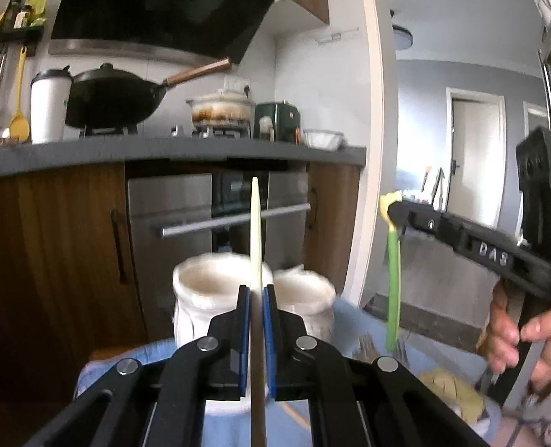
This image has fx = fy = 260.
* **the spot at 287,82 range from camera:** 135.9 cm.
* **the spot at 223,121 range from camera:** 82.9 cm.
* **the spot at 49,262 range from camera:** 33.0 cm.
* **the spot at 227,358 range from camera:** 7.2 cm.
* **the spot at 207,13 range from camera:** 79.4 cm.
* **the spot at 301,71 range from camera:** 128.2 cm.
